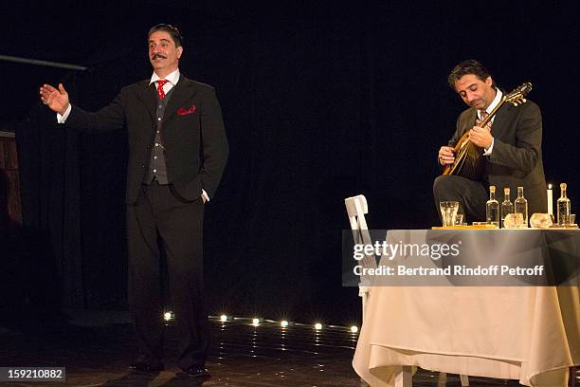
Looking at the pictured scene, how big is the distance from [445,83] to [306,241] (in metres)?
1.57

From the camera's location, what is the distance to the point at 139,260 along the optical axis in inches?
176

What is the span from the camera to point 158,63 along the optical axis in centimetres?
439

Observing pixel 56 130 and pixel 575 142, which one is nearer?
pixel 575 142

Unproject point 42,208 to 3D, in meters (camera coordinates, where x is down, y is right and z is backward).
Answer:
(0.13, -2.12, -8.04)

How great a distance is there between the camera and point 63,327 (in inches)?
266

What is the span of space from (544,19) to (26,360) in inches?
135

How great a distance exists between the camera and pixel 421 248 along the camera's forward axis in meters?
3.58

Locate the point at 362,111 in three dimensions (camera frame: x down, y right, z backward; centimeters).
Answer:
(-57, 50, -650)

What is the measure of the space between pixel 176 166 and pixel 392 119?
2.34 meters

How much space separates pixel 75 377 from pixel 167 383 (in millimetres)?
523

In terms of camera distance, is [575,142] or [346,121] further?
[346,121]

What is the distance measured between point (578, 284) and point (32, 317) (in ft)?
16.7

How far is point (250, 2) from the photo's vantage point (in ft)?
23.0

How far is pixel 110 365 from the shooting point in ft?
15.7

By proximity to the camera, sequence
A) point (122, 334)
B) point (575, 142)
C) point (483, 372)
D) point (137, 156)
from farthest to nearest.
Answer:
point (122, 334)
point (575, 142)
point (137, 156)
point (483, 372)

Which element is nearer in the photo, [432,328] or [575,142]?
[432,328]

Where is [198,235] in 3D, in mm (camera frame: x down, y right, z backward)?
(200, -435, -4473)

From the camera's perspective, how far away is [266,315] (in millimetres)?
7133

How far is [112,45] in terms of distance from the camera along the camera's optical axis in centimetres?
775

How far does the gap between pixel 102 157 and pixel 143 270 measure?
3.72 meters

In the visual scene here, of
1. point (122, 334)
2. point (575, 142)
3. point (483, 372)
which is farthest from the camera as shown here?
point (122, 334)

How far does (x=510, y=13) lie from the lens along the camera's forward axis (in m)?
5.53
